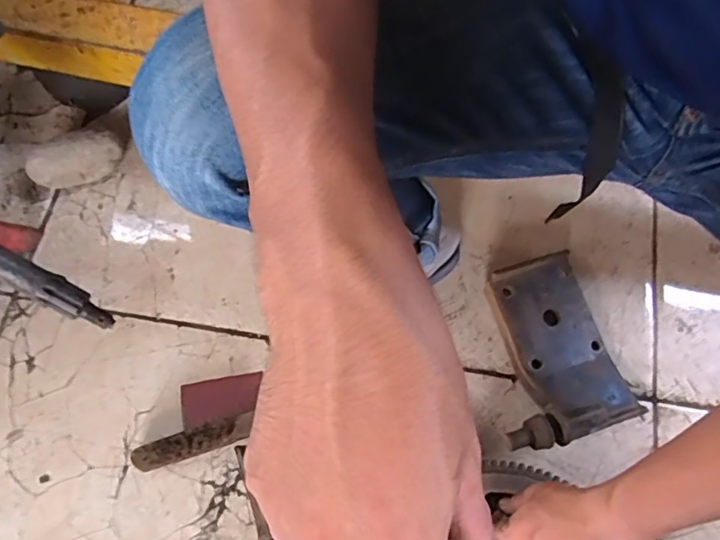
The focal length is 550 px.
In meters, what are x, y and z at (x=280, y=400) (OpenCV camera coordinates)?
(-0.025, 0.041, 0.173)

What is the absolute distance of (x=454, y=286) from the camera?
68.3 cm

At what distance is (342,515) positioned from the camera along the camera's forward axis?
0.16 meters

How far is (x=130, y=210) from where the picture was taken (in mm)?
756

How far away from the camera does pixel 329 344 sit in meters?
0.16

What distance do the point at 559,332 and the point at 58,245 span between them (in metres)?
0.66

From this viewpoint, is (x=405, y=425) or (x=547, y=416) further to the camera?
(x=547, y=416)

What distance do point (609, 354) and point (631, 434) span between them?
91mm

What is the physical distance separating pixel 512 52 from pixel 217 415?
0.49 meters

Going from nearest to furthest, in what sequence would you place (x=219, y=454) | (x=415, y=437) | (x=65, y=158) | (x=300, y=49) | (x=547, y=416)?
1. (x=415, y=437)
2. (x=300, y=49)
3. (x=547, y=416)
4. (x=219, y=454)
5. (x=65, y=158)

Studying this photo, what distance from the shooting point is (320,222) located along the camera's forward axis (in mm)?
168

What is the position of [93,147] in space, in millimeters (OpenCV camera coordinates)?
(-358, -165, 734)

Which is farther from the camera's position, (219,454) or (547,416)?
(219,454)

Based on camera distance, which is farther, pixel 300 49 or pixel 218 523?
pixel 218 523

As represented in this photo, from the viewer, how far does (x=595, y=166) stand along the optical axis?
44.7cm

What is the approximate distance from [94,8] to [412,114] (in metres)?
0.55

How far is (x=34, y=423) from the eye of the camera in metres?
0.66

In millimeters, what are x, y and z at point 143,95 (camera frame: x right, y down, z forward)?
(-108, -87, 272)

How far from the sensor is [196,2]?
0.89m

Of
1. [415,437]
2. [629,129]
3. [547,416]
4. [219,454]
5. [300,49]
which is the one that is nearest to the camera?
[415,437]

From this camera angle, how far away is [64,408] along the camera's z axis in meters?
0.67

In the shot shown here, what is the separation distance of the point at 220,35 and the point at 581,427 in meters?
0.53

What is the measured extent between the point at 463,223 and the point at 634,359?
257 millimetres
